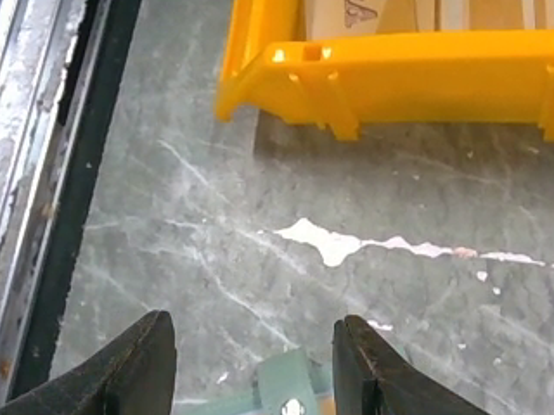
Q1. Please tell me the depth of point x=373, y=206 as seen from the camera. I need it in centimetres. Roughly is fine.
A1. Approximately 31 cm.

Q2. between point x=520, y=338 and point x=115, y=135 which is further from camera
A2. Point x=115, y=135.

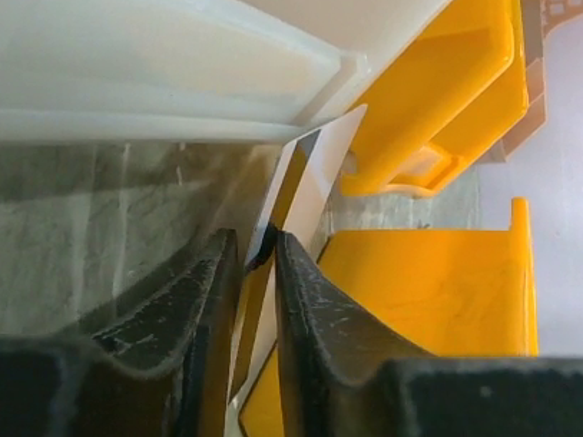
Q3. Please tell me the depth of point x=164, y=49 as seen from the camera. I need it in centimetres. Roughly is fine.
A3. Approximately 7 cm.

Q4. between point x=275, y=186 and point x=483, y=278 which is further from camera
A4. Point x=483, y=278.

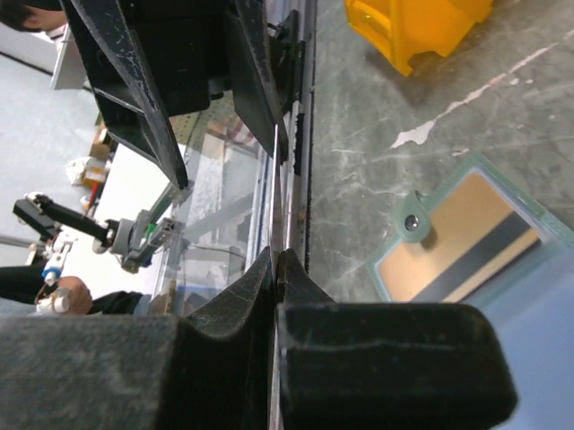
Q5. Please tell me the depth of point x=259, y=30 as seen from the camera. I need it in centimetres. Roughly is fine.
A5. Approximately 16 cm.

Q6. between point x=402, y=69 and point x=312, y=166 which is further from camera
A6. Point x=312, y=166.

